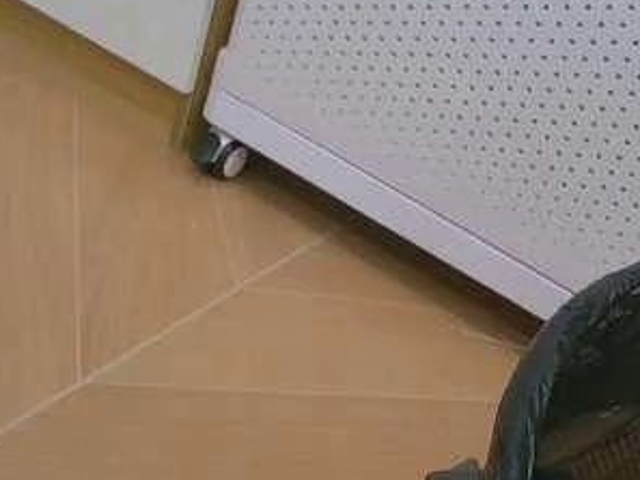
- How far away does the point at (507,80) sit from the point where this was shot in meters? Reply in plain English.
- The point at (507,80) is at a depth of 0.771m.
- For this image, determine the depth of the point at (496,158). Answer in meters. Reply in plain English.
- The scene depth at the point at (496,158) is 0.800m.
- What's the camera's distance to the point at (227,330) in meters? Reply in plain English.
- By my estimate, the point at (227,330) is 0.766m from the camera.
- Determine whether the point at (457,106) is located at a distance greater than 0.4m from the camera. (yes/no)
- Yes.
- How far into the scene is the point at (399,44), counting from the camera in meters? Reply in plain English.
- Along the camera's viewing axis, the point at (399,44) is 0.817m out.
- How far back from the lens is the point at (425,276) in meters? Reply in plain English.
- The camera sees the point at (425,276) at a depth of 0.938m.
